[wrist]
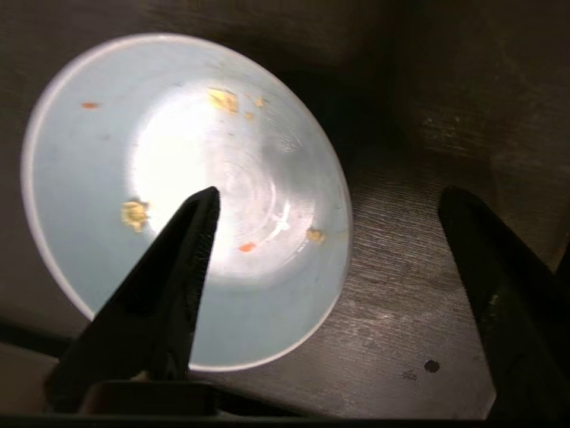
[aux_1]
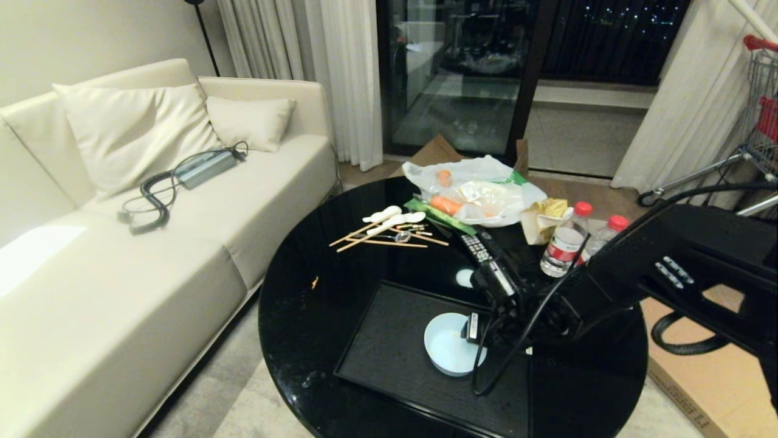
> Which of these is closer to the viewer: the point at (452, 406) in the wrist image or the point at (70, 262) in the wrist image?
point at (70, 262) in the wrist image
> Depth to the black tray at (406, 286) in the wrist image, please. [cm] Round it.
17
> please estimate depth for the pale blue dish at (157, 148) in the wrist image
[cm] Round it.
18
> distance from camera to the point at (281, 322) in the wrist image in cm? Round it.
15
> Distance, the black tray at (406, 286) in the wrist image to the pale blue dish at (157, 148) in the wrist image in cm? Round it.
13
